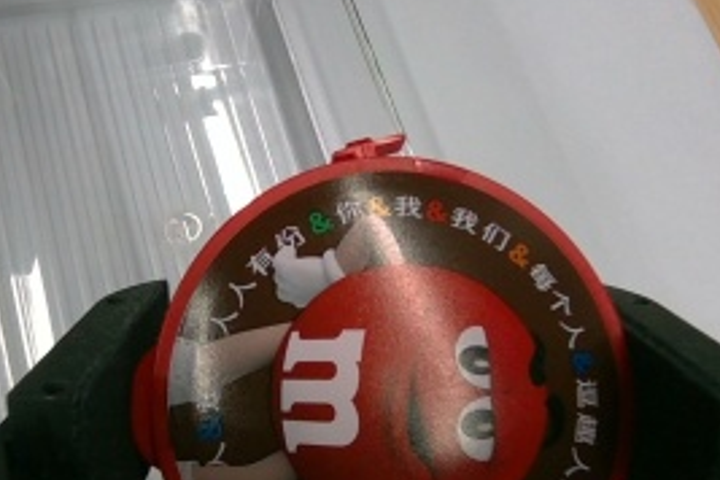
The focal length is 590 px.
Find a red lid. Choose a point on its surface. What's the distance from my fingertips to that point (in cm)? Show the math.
Where the fingertips would meet: at (366, 314), depth ≈ 11.2 cm
Red lid: at (389, 403), depth ≈ 7.4 cm
Forward = object depth - fingertip depth = 7.4 - 11.2 = -3.8 cm
Right of the fingertips ≈ 0.0 cm
Down from the fingertips ≈ 0.9 cm
Total distance = √(forward² + right² + down²) = √((-3.8)² + 0.0² + 0.9²) = 3.9 cm
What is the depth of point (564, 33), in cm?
33.3
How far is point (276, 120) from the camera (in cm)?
28.3
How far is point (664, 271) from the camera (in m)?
0.30
